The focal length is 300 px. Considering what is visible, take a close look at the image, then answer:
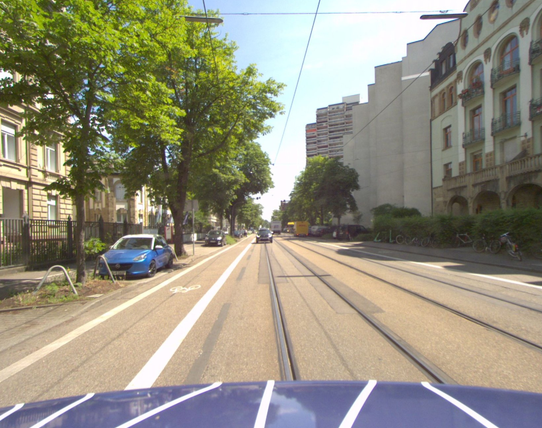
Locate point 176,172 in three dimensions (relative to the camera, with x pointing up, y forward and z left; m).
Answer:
(2.37, 17.54, 5.46)

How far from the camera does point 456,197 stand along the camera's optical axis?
24.4 metres

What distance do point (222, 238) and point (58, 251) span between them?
1660cm

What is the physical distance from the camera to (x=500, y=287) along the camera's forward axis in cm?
778

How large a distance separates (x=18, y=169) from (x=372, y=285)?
21107mm

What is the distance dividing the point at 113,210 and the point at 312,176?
37.9 m

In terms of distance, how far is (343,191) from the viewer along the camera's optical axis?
44589 millimetres

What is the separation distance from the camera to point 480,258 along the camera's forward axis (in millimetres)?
13676

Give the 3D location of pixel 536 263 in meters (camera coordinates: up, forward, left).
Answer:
(-1.92, 11.26, -10.05)

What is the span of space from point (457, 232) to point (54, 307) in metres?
20.6

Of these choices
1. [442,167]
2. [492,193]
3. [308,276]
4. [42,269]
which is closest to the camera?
[308,276]

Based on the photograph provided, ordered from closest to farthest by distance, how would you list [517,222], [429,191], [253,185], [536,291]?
[536,291] → [517,222] → [429,191] → [253,185]

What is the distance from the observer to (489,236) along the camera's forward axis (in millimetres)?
15053

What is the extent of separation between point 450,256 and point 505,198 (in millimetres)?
7545

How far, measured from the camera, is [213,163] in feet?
67.6

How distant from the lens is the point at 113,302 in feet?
23.9

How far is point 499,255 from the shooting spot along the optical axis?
559 inches

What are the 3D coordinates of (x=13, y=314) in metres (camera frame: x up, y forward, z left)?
(-2.04, 5.98, 5.21)

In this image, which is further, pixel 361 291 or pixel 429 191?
pixel 429 191

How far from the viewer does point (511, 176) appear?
18587 millimetres

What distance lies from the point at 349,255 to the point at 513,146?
574 inches

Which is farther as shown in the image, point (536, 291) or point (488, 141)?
point (488, 141)

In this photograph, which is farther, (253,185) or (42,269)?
(253,185)
